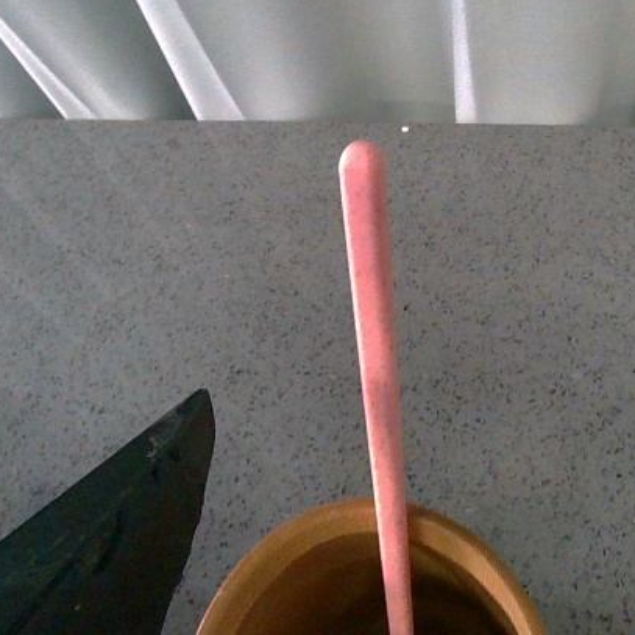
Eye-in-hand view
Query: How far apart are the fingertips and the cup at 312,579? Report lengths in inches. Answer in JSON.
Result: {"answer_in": 3.4}
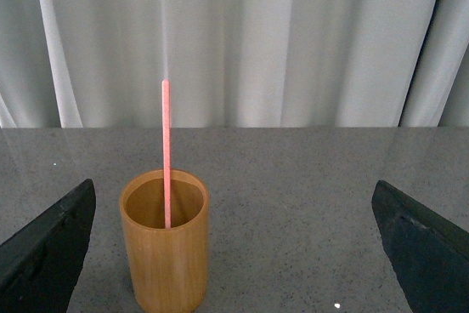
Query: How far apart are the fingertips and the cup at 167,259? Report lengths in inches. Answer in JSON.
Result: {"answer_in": 8.8}
